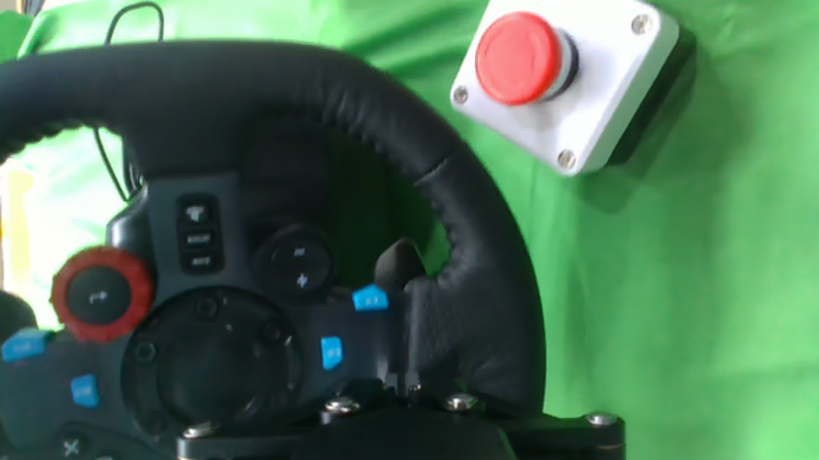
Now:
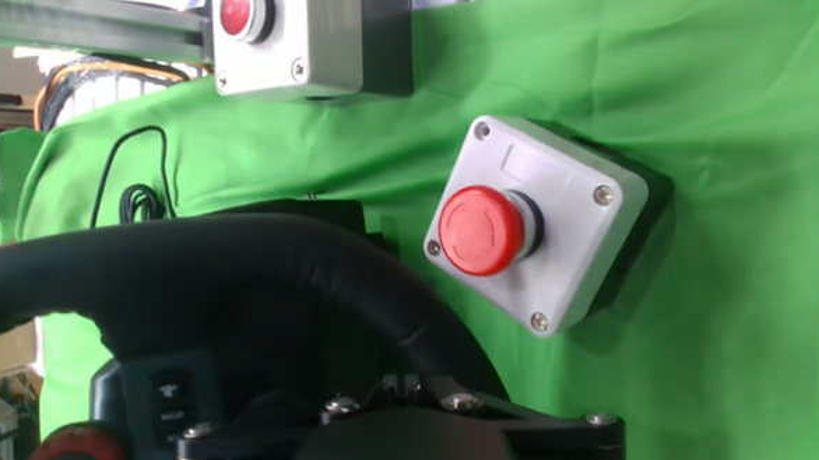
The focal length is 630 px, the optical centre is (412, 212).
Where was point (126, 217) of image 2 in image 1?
hidden
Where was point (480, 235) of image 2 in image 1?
[519, 59]
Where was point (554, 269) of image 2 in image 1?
[586, 104]
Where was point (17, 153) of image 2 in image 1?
[1, 38]
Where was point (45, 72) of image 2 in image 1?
out of view
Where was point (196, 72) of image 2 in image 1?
out of view
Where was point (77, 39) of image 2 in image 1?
out of view
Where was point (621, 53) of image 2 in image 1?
out of view
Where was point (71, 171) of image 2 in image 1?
hidden
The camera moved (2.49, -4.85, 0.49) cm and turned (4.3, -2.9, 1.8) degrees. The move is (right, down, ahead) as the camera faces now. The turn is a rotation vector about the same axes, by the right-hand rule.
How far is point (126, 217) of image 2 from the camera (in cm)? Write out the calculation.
In image 1: hidden, so can't triangulate
Depth: about 49.7 cm
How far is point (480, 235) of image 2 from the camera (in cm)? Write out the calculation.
In image 1: (519, 59)
Lens distortion: small
Without the rotation = (519, 59) rotated by (-4.3, 2.9, -1.8) degrees = (546, 103)
Shift in y = 103 - 235 = -132 px
Pixels from centre = 103 - 212 = -109 px
Depth = (focal length * move down - pixels from centre * move ahead) / shift = (630 * (-4.85) - (-109) * 0.49) / (-132) = (-3055.5 - (-53.41)) / (-132) = -3002.09 / (-132) = 22.7 cm
